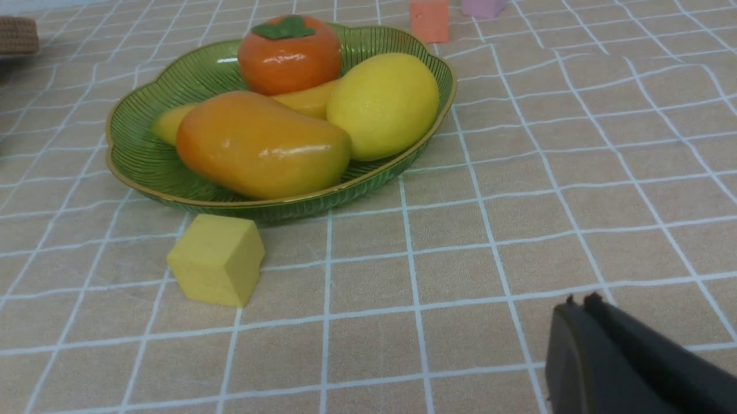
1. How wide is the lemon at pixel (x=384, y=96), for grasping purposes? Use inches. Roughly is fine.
3 in
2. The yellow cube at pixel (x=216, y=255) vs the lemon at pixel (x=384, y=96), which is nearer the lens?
The yellow cube
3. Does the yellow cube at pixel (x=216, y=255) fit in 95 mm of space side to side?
Yes
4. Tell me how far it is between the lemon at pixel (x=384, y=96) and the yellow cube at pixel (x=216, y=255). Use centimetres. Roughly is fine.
14 cm
